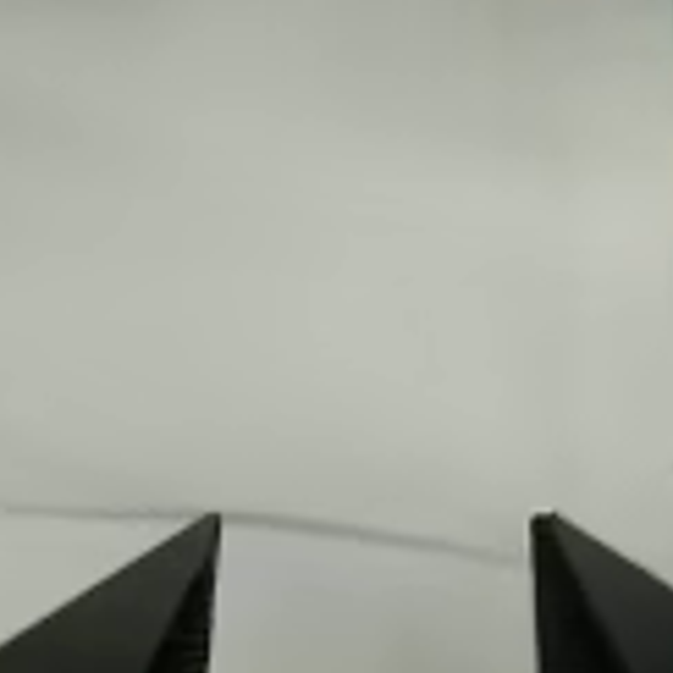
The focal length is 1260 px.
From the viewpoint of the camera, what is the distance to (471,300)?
0.228m

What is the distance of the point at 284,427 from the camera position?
262mm

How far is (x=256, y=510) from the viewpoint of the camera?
0.279m

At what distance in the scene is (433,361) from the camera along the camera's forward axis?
0.781 ft

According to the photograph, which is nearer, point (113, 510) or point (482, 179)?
point (482, 179)

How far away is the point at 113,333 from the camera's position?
10.71 inches

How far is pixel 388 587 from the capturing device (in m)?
0.273

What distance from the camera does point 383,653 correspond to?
11.15 inches

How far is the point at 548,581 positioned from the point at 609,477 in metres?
0.057

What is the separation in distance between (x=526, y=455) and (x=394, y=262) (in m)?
0.045

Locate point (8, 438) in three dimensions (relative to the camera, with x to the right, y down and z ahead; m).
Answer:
(-0.078, 0.024, 0.305)

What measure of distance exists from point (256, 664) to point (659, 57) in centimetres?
17.9

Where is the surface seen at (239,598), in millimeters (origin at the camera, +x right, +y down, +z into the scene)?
(-22, 61, 296)

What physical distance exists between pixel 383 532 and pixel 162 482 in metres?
0.055

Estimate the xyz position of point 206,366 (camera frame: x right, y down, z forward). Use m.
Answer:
(-0.027, 0.006, 0.265)

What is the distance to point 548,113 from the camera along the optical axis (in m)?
0.204

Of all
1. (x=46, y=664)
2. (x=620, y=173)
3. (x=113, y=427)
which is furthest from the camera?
(x=113, y=427)

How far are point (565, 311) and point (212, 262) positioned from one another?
7.2 cm

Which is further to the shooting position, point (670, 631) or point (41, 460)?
point (41, 460)

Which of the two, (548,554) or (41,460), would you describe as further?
(41,460)

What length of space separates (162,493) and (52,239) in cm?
6.4

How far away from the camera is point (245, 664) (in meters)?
0.305

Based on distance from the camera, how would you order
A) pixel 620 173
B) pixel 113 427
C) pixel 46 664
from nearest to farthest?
pixel 46 664 → pixel 620 173 → pixel 113 427
